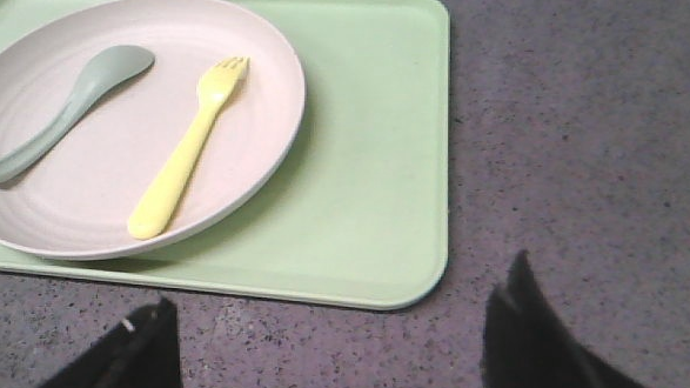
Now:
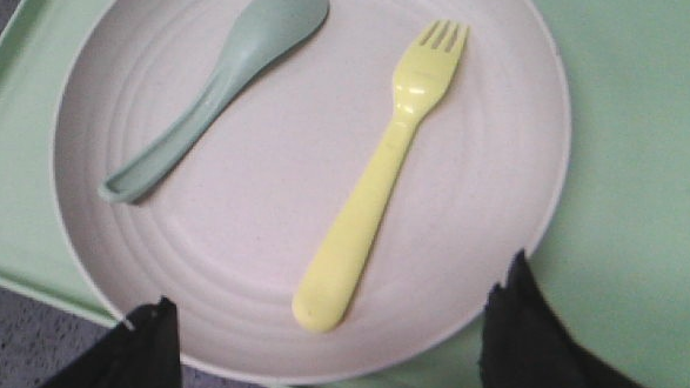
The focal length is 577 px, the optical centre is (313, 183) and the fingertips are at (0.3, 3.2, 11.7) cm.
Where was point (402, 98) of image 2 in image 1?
[205, 99]
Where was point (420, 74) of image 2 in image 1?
[215, 83]
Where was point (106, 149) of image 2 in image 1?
out of view
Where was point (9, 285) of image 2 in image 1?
out of view
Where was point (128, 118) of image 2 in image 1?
[1, 138]
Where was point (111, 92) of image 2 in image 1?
out of view
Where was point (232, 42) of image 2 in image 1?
[81, 80]
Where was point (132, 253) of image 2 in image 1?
[1, 217]
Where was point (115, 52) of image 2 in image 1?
out of view
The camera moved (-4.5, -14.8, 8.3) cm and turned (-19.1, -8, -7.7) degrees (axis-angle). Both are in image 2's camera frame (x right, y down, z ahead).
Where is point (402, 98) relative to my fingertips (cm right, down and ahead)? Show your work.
Match in image 1: (205, 99)
Lens distortion: small
Corrected for the turn = (205, 99) rotated by (19.1, 8, 7.7) degrees = (307, -123)
Disparity in y = -123 - 98 = -221 px
Pixels from centre = -123 - 183 = -306 px
Depth = (focal length * move down - pixels from centre * move ahead) / disparity = (577 * (-14.8) - (-306) * 8.3) / (-221) = (-8539.6 - (-2539.8)) / (-221) = -5999.8 / (-221) = 27.1 cm
Right of the camera = (x - centre x) * depth / focal length = (402 - 313) * 27.1 / 577 = 4.2 cm
Down from the camera = (y - centre y) * depth / focal length = (98 - 183) * 27.1 / 577 = -4.0 cm
From the fingertips = (right, down, depth) - fingertips = (4.2, -4.0, 27.1) - (0.3, 3.2, 11.7) = (3.9, -7.2, 15.4) cm
Between the fingers? no
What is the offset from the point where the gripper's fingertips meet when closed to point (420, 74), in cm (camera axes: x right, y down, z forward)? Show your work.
Match in image 1: (215, 83)
Lens distortion: small
Corrected for the turn = (215, 83) rotated by (19.1, 8, 7.7) degrees = (320, -141)
Disparity in y = -141 - 74 = -215 px
Pixels from centre = -141 - 183 = -324 px
Depth = (focal length * move down - pixels from centre * move ahead) / disparity = (577 * (-14.8) - (-324) * 8.3) / (-215) = (-8539.6 - (-2689.2)) / (-215) = -5850.4 / (-215) = 27.2 cm
Right of the camera = (x - centre x) * depth / focal length = (420 - 313) * 27.2 / 577 = 5.0 cm
Down from the camera = (y - centre y) * depth / focal length = (74 - 183) * 27.2 / 577 = -5.1 cm
From the fingertips = (right, down, depth) - fingertips = (5.0, -5.1, 27.2) - (0.3, 3.2, 11.7) = (4.7, -8.3, 15.5) cm
Between the fingers? no
